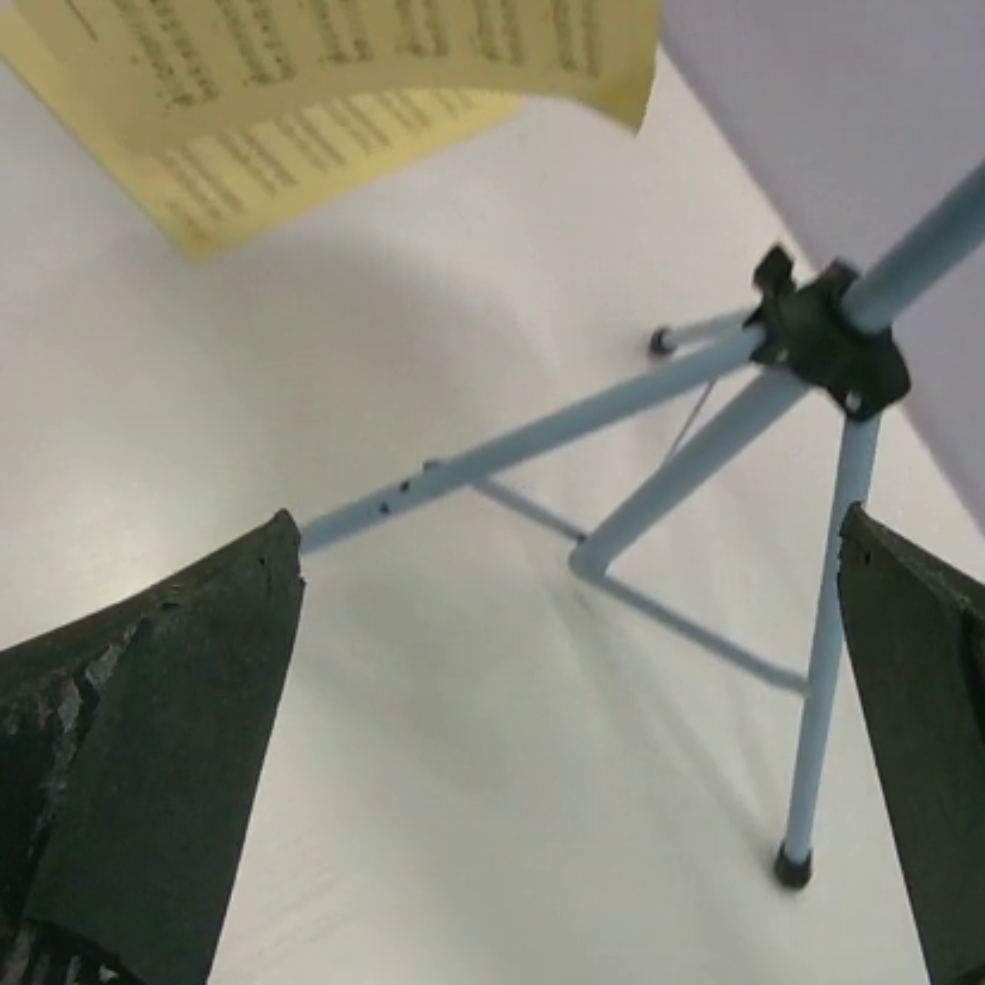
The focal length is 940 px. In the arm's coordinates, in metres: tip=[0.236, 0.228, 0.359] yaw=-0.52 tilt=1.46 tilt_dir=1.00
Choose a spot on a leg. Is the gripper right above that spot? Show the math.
Leg: at (855, 461)
Where the gripper would land: (263, 852)
Offset right in the picture ≈ 0.159 m
Offset up in the picture ≈ 0.109 m
Picture right, in the arm's axes = (cos(yaw), sin(yaw)) = (cos(-0.52), sin(-0.52)) = (0.868, -0.497)
Picture up, in the arm's axes = (-sin(yaw), cos(yaw)) = (0.497, 0.868)
Move = offset right × picture right + offset up × picture up = 0.159 × (0.868, -0.497) + 0.109 × (0.497, 0.868) = (0.192, 0.016) m
Target = tip + move = (0.236, 0.228) + (0.192, 0.016) = (0.428, 0.244) m
Distance to move = √(0.192² + 0.016²) = 0.193 m
Lined up (within 0.02 m)? 0.193 ≥ 0.02, so no
